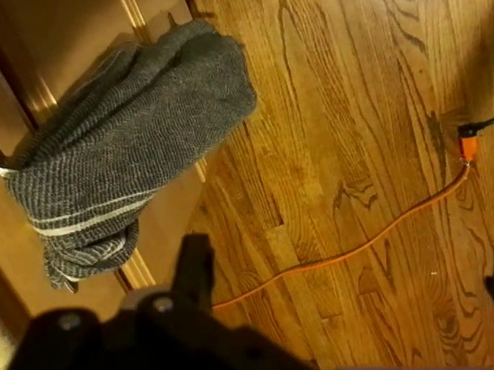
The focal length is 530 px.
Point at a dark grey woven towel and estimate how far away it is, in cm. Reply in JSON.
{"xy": [165, 97], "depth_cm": 49.8}
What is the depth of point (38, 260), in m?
0.37
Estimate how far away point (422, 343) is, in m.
1.40
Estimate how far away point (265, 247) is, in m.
1.29
